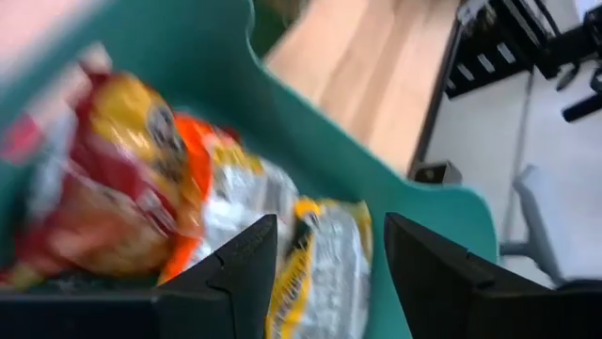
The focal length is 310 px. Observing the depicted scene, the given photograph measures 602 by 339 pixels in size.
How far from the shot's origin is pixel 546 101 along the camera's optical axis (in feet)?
8.43

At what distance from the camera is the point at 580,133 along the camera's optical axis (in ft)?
7.75

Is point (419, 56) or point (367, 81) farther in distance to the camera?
point (419, 56)

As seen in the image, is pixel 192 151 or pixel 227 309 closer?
pixel 227 309

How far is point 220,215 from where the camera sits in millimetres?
143

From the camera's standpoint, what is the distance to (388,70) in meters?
0.38

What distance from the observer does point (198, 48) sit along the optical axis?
18.0 centimetres

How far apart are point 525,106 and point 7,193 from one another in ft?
10.31

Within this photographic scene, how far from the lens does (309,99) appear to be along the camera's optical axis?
1.007 feet

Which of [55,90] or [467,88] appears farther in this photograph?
[467,88]

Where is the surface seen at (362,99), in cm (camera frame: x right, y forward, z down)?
(6.7, 34.5, -8.3)

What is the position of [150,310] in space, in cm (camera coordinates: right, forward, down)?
(-1.8, 3.5, 1.6)

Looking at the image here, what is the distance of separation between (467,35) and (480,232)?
0.55 metres

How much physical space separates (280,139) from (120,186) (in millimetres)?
135

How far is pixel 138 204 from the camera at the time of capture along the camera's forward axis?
140 mm

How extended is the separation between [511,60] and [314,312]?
2.198ft

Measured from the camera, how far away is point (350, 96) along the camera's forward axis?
1.102ft

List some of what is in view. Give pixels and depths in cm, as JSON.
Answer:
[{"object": "snack packet", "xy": [123, 179], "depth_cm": 13.5}]
